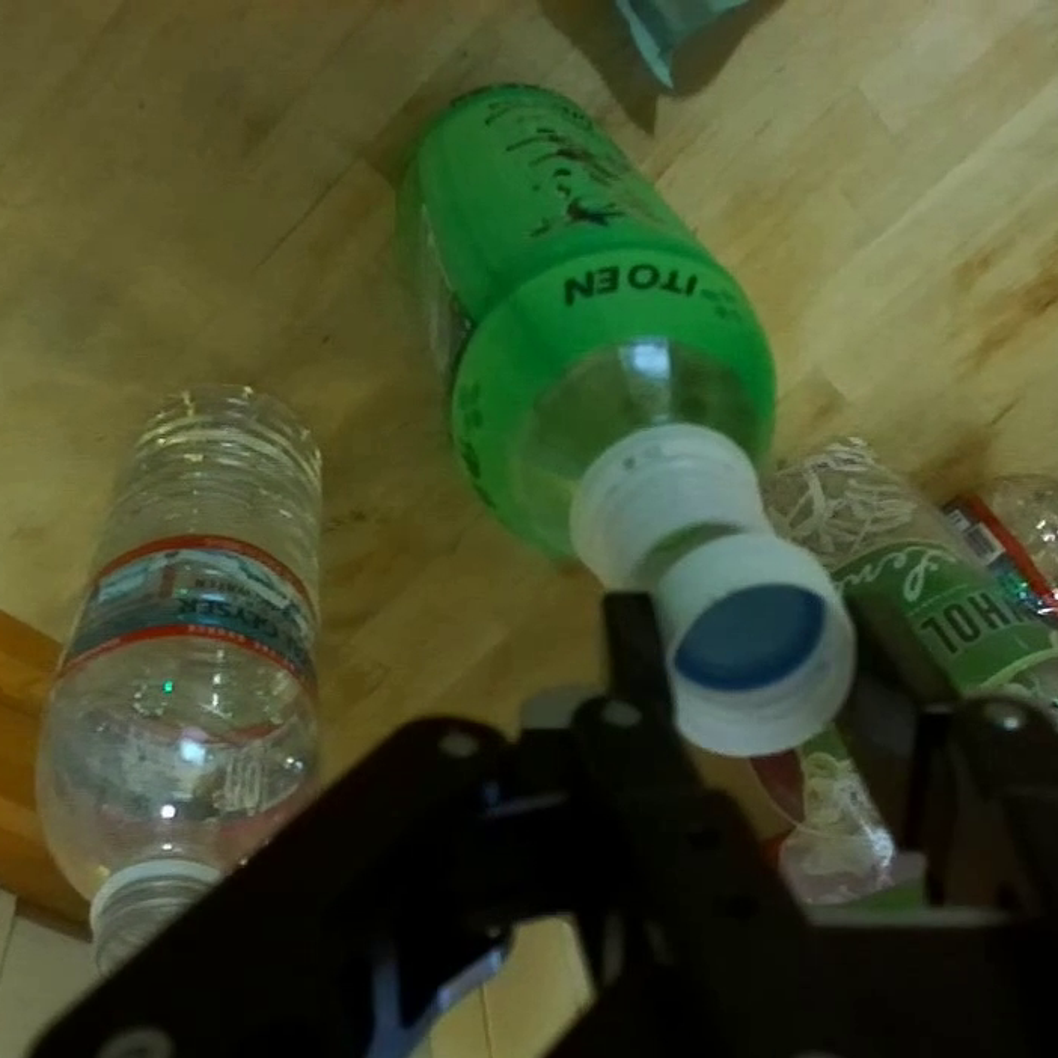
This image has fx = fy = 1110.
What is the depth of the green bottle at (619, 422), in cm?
20.4
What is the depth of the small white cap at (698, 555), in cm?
17.4
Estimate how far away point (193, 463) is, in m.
0.308
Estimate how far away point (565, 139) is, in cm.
26.5
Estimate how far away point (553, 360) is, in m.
0.191
